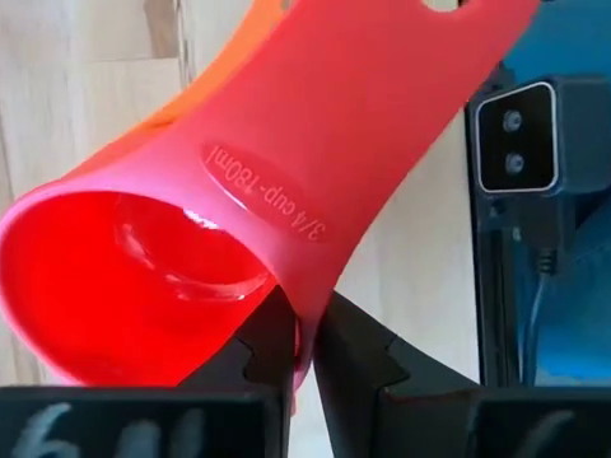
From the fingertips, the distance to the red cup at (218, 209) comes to 4.0 centimeters.
